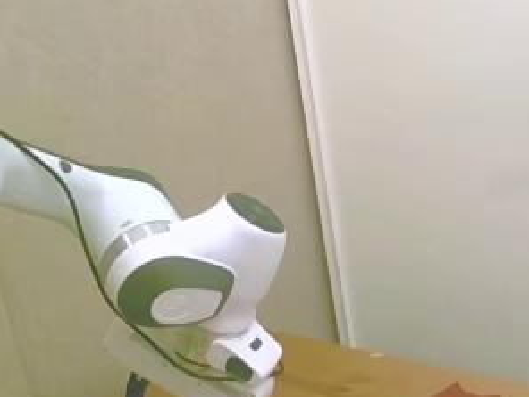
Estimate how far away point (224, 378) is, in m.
0.77
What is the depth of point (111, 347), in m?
0.80
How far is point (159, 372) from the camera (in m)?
0.79
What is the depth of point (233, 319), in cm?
72.8
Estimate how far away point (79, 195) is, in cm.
67.0
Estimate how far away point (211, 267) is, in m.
0.66
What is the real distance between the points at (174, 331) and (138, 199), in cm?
14.9
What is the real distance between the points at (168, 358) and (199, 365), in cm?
4.5
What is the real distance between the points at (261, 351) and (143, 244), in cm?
19.4
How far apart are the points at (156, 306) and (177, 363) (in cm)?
16.4
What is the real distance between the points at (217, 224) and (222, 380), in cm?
20.0
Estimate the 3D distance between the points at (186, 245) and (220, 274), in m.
0.04
